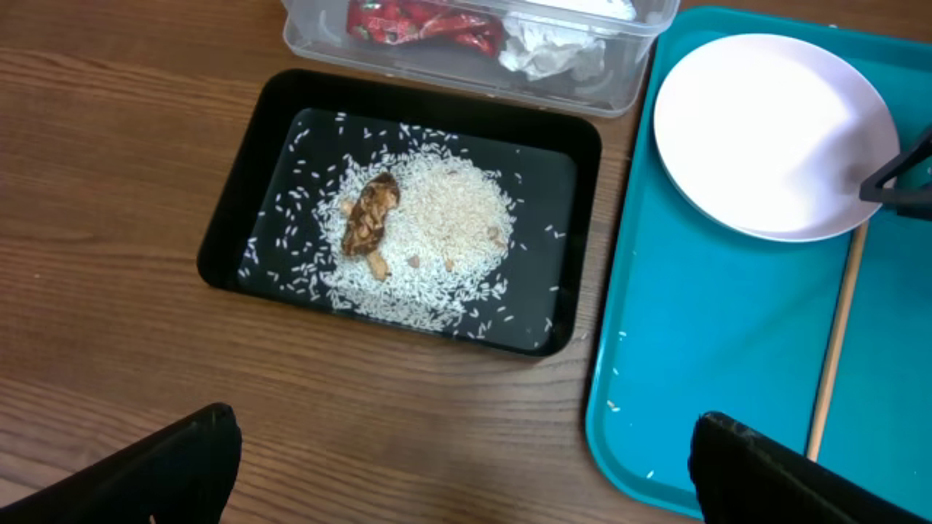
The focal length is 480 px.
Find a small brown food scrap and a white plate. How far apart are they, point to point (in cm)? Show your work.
Small brown food scrap: pixel (380, 197), depth: about 36.7 cm
White plate: pixel (775, 130), depth: about 38.6 cm
Gap across the image: about 32.6 cm
Depth gap = 38.6 - 36.7 = 1.9 cm
Distance = sqrt(gap across the image^2 + depth gap^2) = sqrt(32.6^2 + 1.9^2) = 32.7 cm
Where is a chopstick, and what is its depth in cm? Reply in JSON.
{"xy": [855, 252], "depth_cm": 35.8}
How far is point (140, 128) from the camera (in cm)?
41.1
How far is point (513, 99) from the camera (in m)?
0.40
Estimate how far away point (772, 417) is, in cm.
32.9
